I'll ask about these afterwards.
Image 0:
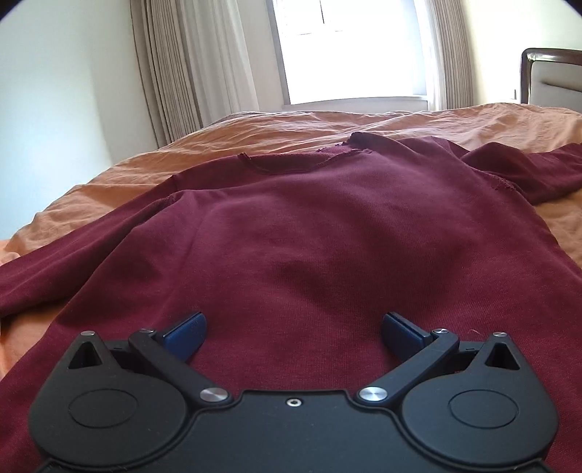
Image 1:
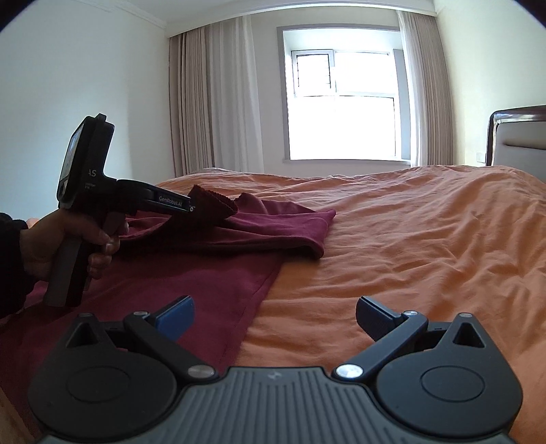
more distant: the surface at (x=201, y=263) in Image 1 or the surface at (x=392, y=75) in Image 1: The surface at (x=392, y=75) in Image 1
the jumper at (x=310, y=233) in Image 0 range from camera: 19 centimeters
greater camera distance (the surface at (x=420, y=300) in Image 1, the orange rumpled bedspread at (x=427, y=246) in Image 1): The orange rumpled bedspread at (x=427, y=246) in Image 1
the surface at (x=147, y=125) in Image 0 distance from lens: 225 centimeters
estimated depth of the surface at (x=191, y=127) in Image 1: 273 centimeters
